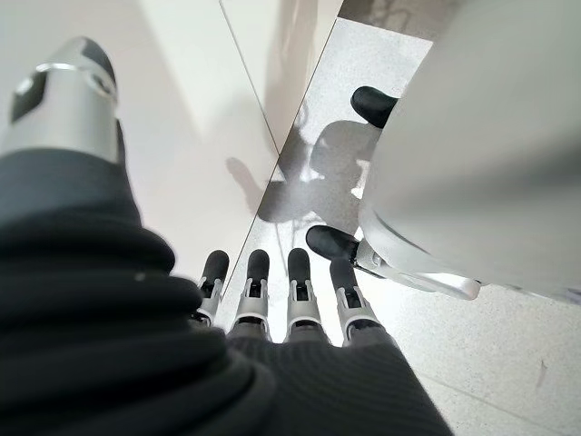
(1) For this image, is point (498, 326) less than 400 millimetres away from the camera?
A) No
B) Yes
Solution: A) No
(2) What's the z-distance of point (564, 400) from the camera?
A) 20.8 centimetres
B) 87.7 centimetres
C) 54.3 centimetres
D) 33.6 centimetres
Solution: C) 54.3 centimetres
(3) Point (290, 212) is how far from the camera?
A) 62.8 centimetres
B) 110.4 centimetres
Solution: A) 62.8 centimetres
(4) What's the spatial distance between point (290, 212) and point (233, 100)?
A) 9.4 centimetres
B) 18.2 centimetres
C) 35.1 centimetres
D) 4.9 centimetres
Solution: C) 35.1 centimetres
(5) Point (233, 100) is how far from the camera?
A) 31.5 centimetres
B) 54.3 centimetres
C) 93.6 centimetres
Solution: A) 31.5 centimetres
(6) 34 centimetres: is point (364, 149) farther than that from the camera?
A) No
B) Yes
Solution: B) Yes
